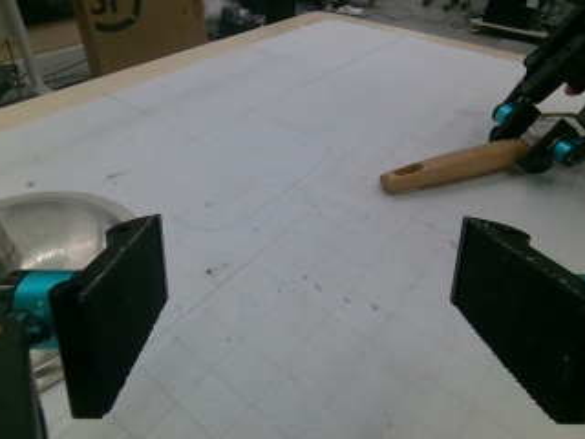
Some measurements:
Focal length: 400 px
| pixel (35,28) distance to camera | 73.5 in |
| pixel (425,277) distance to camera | 8.8 in |
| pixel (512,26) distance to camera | 93.4 in |
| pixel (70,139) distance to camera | 12.3 in |
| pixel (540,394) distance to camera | 3.0 in |
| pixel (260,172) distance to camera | 11.5 in |
